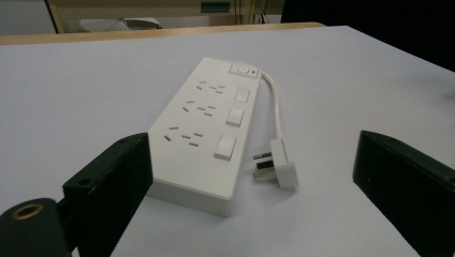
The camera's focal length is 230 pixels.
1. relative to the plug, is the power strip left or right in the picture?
Left
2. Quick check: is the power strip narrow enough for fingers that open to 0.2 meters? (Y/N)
Y
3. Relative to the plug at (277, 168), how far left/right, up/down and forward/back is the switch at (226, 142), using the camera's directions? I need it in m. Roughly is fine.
Left: 0.04 meters, up: 0.02 meters, forward: 0.02 meters
